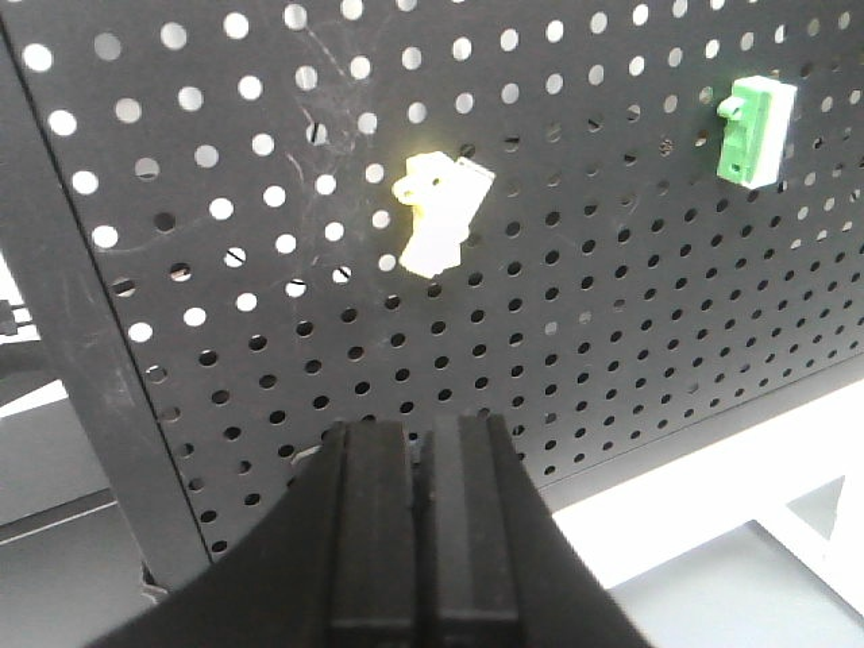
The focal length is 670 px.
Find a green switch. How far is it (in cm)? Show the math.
Location: (758, 111)
Opposite edges: (739, 183), (762, 78)
Span in pixels = sqrt((762 - 739)^2 + (183 - 78)^2) = 107 px
True span ≈ 3.7 cm
Depth = focal length * true span / span in pixels = 670 * 3.7 / 107 = 23.2 cm
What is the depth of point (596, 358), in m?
0.28
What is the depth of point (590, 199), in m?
0.24
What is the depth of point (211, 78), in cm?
17.7
